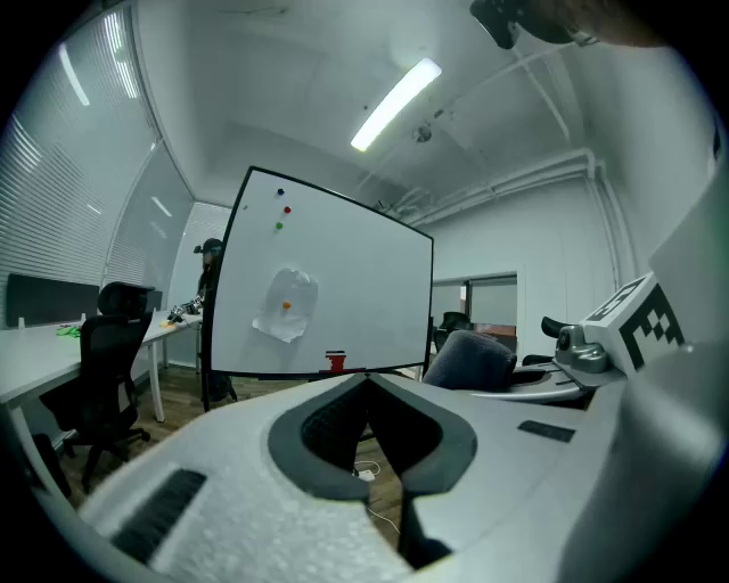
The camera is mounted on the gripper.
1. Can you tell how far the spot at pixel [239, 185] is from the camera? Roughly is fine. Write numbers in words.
Two hundred one centimetres.
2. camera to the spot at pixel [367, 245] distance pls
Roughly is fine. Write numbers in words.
Eighty-nine centimetres.
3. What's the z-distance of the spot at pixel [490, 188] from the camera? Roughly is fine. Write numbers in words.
One hundred sixty-nine centimetres.
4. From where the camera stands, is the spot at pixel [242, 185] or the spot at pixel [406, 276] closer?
The spot at pixel [242, 185].
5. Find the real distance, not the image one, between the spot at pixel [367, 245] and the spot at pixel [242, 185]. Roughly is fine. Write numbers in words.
Sixty-six centimetres.
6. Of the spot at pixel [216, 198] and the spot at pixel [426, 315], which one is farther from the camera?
The spot at pixel [216, 198].
